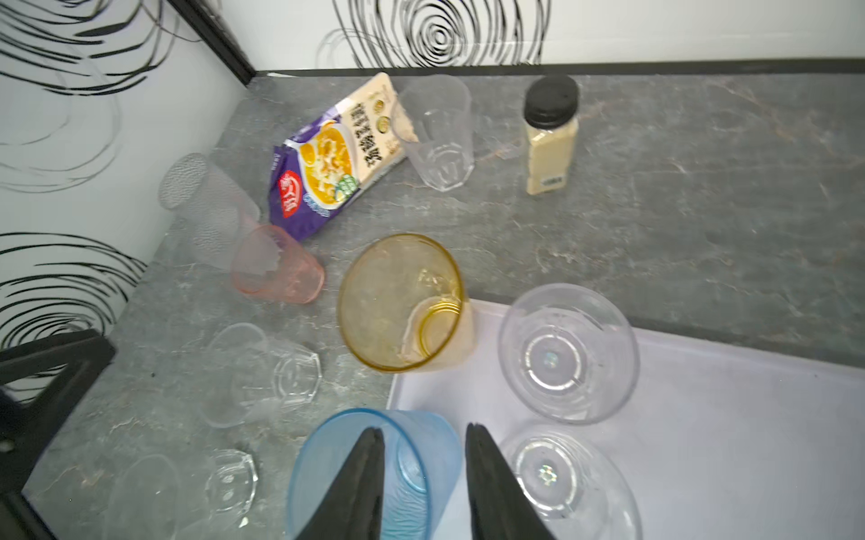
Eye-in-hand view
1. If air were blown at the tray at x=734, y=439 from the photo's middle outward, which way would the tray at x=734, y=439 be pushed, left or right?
Right
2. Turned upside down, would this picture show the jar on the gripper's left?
Yes
